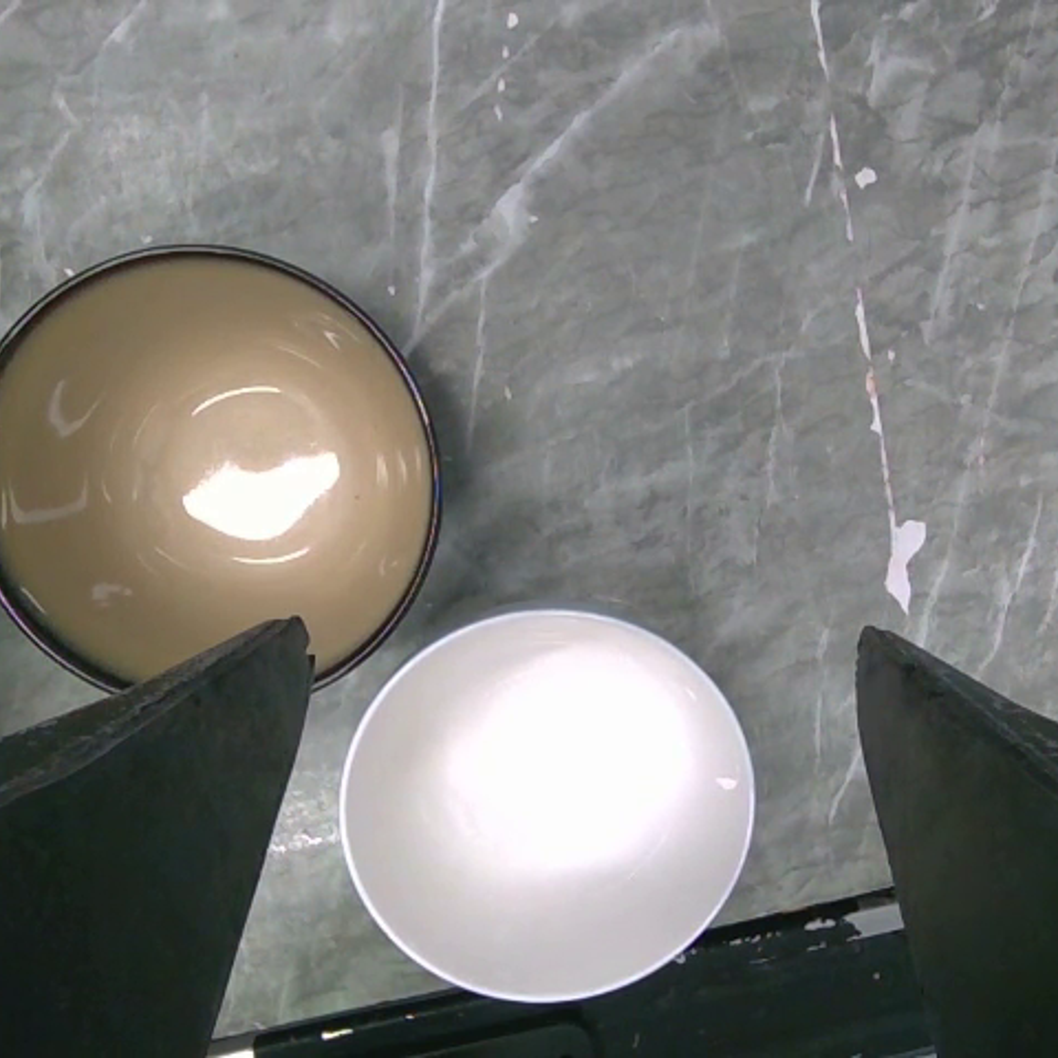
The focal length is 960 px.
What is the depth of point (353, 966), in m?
0.338
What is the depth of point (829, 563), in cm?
33.8
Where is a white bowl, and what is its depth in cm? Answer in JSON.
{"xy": [545, 783], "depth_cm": 32.1}
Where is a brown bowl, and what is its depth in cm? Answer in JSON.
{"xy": [201, 494], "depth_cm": 29.8}
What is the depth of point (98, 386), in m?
0.263
